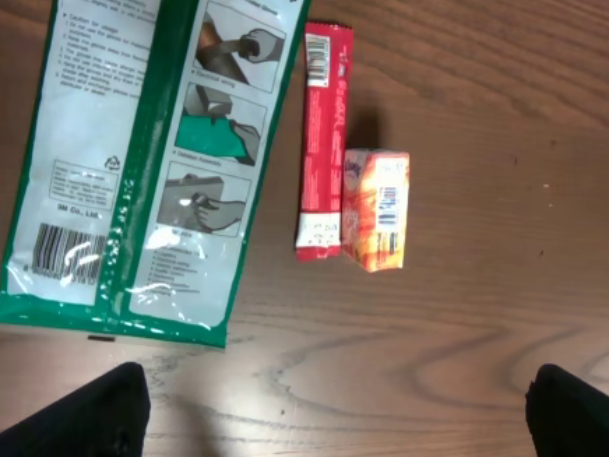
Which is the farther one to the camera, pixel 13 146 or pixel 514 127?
pixel 514 127

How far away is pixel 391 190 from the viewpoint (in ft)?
0.90

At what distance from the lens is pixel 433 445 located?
39.1cm

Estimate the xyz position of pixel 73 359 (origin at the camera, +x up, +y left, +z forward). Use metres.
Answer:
(-0.086, 0.150, 0.304)

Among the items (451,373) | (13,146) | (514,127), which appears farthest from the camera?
(451,373)

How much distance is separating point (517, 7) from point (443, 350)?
0.897ft

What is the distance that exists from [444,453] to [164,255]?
0.30 metres

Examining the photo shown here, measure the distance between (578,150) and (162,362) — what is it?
0.37 metres

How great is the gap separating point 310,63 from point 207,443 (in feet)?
0.92

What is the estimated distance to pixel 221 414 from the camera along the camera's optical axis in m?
0.34

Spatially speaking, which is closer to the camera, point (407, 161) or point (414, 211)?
point (407, 161)

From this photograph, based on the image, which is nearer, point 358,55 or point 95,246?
point 95,246

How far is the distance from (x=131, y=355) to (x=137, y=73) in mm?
182

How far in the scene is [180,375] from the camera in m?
0.32

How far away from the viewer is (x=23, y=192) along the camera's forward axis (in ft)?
0.88

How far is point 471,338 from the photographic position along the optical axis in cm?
37.7

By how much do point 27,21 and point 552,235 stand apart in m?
0.40

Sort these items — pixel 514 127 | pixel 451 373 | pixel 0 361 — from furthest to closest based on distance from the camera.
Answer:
pixel 451 373, pixel 514 127, pixel 0 361

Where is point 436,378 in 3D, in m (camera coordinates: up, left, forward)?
(-0.126, -0.112, 0.376)

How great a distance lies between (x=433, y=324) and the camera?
365mm

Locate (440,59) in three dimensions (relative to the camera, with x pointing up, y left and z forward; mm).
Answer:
(122, -98, 320)

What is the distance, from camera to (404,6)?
30.6 centimetres

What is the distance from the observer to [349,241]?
30.7 cm
